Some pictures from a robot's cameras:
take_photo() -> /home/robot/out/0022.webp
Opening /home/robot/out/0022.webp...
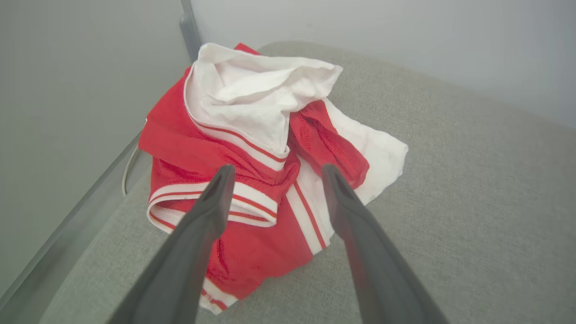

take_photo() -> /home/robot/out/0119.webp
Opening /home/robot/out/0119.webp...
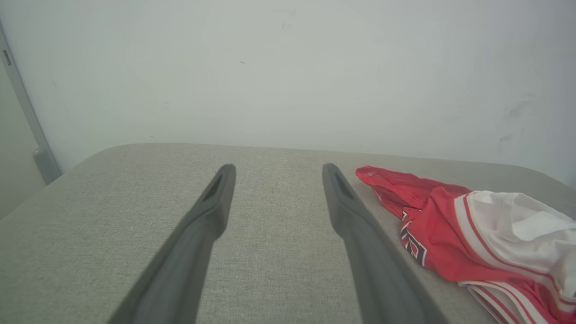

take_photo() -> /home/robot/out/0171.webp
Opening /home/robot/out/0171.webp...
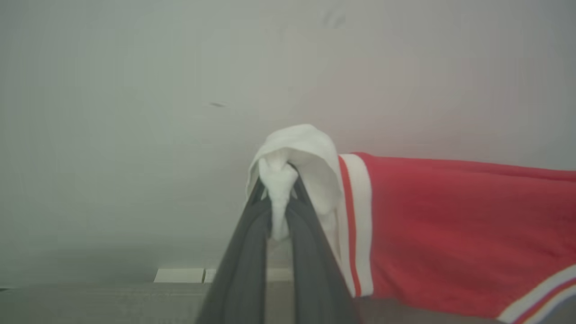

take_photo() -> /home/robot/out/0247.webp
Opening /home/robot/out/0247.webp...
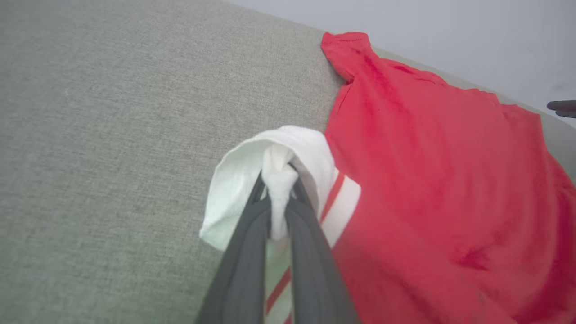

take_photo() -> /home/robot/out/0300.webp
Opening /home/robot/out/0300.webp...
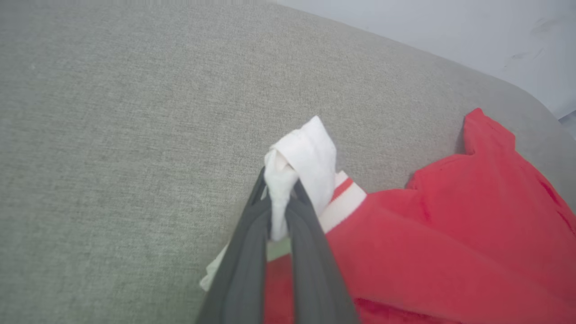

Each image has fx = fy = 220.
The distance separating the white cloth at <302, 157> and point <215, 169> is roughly 9.0 centimeters.
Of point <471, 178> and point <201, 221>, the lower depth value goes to point <201, 221>.
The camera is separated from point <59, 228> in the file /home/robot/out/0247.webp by 10.8 centimeters.
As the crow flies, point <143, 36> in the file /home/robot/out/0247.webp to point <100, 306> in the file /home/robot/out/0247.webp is 22.2 centimeters.
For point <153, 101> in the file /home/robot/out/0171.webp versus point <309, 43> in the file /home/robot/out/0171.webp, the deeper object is point <153, 101> in the file /home/robot/out/0171.webp.
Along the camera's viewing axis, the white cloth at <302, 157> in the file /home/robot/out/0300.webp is 8.9 centimeters out.
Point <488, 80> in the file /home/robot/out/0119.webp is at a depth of 59.3 centimeters.
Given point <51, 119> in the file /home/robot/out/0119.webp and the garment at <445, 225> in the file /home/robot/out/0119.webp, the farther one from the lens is point <51, 119> in the file /home/robot/out/0119.webp.
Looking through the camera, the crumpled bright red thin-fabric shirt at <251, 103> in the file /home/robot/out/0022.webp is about 19.1 centimeters away.
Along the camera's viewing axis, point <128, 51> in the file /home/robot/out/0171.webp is 21.4 centimeters out.
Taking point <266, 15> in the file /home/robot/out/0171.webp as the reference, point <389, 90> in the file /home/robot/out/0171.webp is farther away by 3.0 centimeters.
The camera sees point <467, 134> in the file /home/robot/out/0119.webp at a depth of 67.3 centimeters.
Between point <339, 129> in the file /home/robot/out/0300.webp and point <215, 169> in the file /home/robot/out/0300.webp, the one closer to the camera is point <215, 169> in the file /home/robot/out/0300.webp.
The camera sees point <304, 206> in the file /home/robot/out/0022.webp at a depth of 18.8 centimeters.
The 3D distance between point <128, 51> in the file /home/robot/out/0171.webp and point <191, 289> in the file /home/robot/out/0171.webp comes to 26.0 centimeters.
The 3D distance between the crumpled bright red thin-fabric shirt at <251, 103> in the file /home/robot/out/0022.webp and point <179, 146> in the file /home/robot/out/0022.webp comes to 7.9 centimeters.
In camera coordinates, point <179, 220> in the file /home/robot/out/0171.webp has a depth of 31.5 centimeters.
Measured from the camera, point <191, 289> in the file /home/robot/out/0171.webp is 23.9 centimeters away.
